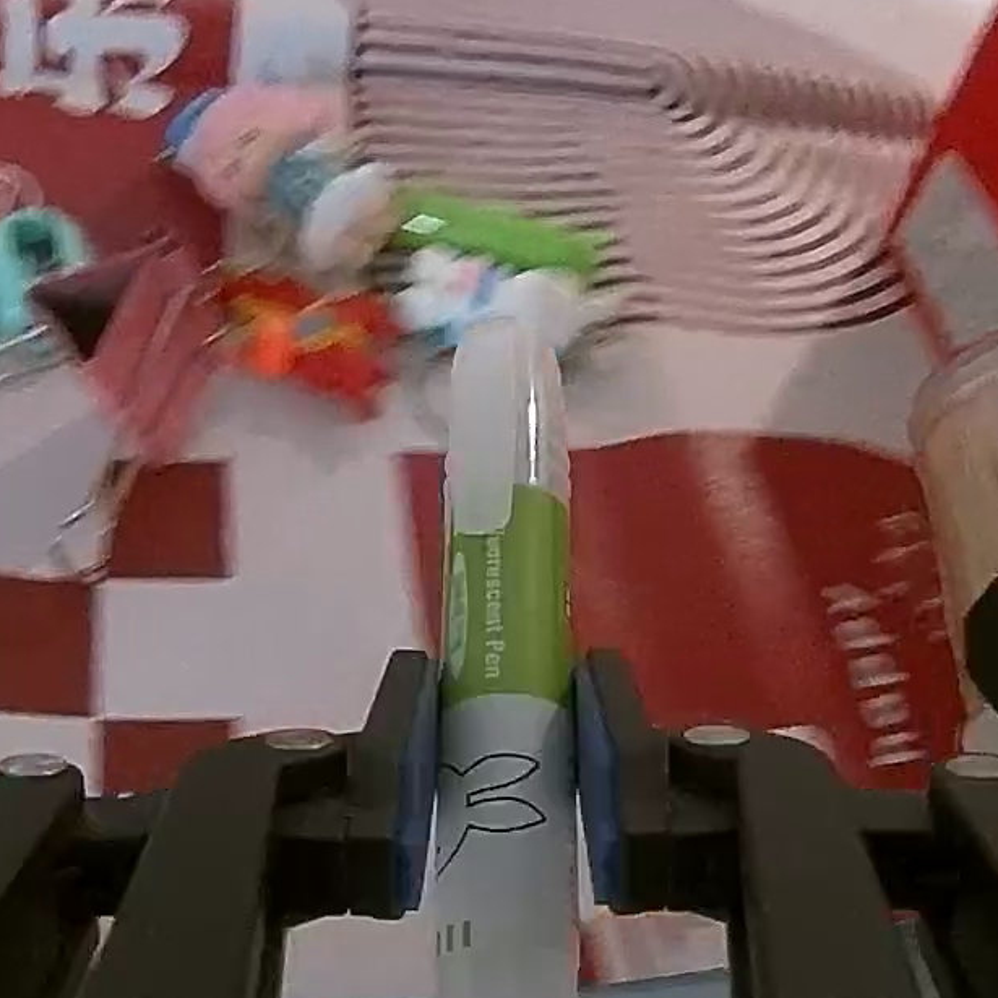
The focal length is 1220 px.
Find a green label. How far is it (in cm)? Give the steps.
Location: (502, 580)
Endpoints: (443, 593), (567, 593)
Span in the image = 567 - 443 = 124 px
Real span ≈ 1.6 cm
Depth = focal length · real span / span in the image = 1220 · 1.6 / 124 = 15.7 cm
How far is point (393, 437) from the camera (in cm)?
29.3
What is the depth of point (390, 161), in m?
0.362
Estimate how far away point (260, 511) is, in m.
0.270
